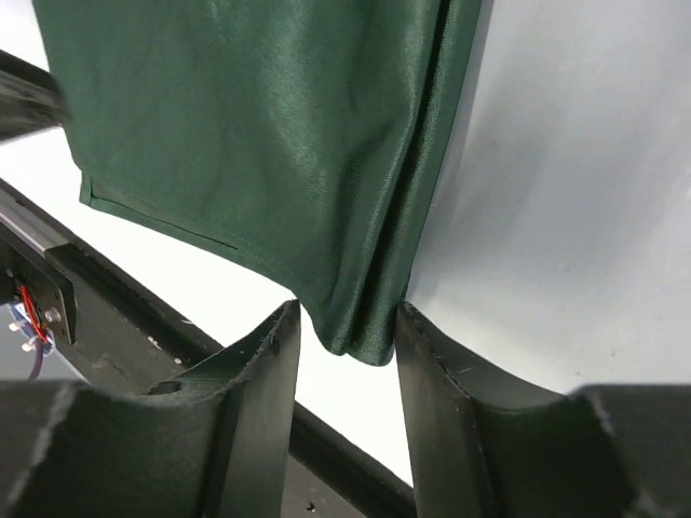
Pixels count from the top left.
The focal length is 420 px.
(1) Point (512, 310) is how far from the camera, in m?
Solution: 0.144 m
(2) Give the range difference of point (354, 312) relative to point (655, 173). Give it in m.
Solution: 0.052 m
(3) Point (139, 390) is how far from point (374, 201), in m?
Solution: 0.285 m
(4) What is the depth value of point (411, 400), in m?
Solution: 0.107 m
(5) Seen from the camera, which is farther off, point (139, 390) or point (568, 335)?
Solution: point (139, 390)
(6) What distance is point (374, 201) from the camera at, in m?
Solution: 0.147 m
